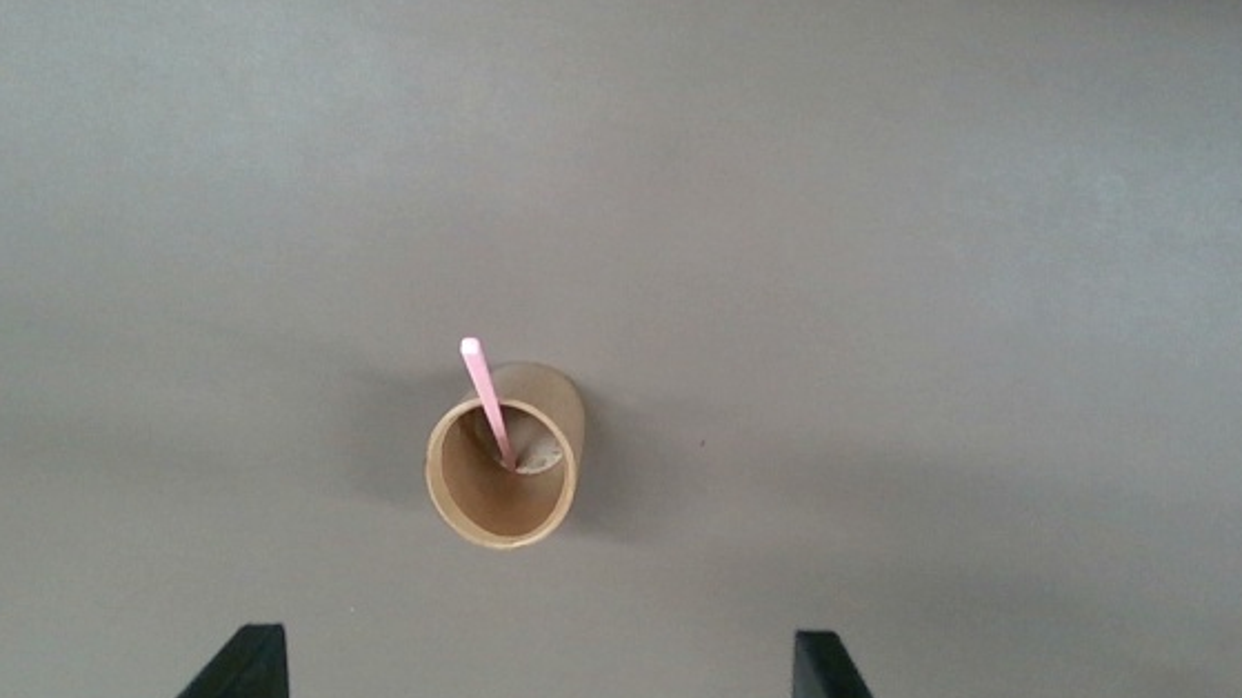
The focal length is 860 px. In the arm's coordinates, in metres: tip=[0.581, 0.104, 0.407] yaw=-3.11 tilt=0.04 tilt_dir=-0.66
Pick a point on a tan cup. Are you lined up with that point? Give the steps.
Tan cup: pixel (494, 505)
Where the gripper would land: (601, 371)
Offset right in the image ≈ -0.061 m
Offset up in the image ≈ -0.067 m
Image right, in the arm's axes = (cos(yaw), sin(yaw)) = (cos(-3.11), sin(-3.11)) = (-1.000, -0.032)
Image up, in the arm's axes = (-sin(yaw), cos(yaw)) = (0.032, -1.000)
Move = offset right × image right + offset up × image up = -0.061 × (-1.000, -0.032) + (-0.067) × (0.032, -1.000) = (0.059, 0.069) m
New position = tip + move = (0.581, 0.104) + (0.059, 0.069) = (0.640, 0.173) m
Distance to move = √(0.059² + 0.069²) = 0.091 m
Lined up (within 0.02 m)? 0.091 ≥ 0.02, so no
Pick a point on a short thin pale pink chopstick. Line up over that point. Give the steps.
Short thin pale pink chopstick: pixel (474, 356)
Where the gripper would land: (601, 371)
Offset right in the image ≈ -0.048 m
Offset up in the image ≈ 0.034 m
Image right, in the arm's axes = (cos(yaw), sin(yaw)) = (cos(-3.11), sin(-3.11)) = (-1.000, -0.032)
Image up, in the arm's axes = (-sin(yaw), cos(yaw)) = (0.032, -1.000)
Move = offset right × image right + offset up × image up = -0.048 × (-1.000, -0.032) + 0.034 × (0.032, -1.000) = (0.049, -0.032) m
New position = tip + move = (0.581, 0.104) + (0.049, -0.032) = (0.630, 0.072) m
Distance to move = √(0.049² + (-0.032)²) = 0.059 m
Lined up before moving (within 0.02 m)? 0.059 ≥ 0.02, so no
